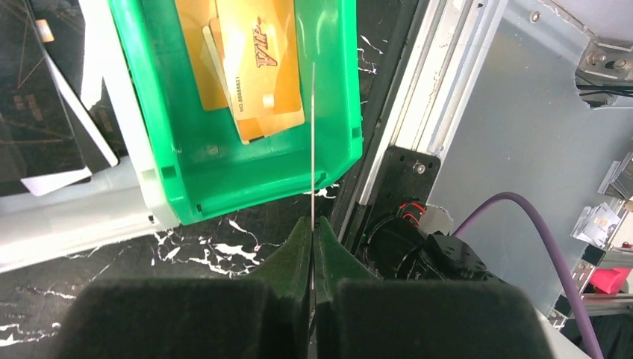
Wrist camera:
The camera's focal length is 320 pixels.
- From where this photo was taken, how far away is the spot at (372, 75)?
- Depth: 28.8 cm.
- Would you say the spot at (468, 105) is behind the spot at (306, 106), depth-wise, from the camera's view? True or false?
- true
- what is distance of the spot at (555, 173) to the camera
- The spot at (555, 173) sits about 45.0 cm away.
